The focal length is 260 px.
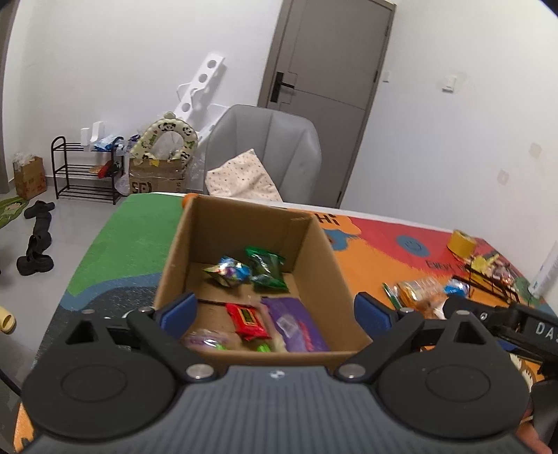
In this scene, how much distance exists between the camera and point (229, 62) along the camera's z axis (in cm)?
152.6

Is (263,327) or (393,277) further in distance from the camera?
(393,277)

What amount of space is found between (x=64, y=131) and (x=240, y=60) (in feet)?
5.09

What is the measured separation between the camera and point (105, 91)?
1.43 m

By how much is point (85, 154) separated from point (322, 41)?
6.722ft

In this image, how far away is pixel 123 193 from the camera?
1774 mm

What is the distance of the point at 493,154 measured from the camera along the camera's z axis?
30.85 inches

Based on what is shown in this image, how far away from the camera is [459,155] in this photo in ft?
3.25

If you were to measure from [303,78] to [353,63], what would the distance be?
1.414 feet

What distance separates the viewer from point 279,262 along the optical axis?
0.34m

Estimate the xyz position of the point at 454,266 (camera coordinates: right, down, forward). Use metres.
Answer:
(0.429, 0.080, 0.520)

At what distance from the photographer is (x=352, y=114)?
1.86 meters

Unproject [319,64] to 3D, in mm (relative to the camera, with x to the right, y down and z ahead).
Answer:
(316, -1248, 1615)

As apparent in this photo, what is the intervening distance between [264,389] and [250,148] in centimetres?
107.9

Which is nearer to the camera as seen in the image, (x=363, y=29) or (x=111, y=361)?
(x=111, y=361)

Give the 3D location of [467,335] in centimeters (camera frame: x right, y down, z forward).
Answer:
(7.4, 4.0, 7.6)

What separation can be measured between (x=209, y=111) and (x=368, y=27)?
141.9 centimetres

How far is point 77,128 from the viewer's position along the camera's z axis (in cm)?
151.1

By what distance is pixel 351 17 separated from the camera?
55.65 inches

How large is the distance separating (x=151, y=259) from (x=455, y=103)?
1.45 meters

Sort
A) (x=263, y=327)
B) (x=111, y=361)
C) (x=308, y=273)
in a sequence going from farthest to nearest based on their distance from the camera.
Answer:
(x=308, y=273) > (x=263, y=327) > (x=111, y=361)

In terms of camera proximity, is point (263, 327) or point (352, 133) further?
point (352, 133)

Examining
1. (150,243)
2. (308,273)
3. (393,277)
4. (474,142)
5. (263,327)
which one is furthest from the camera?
(474,142)
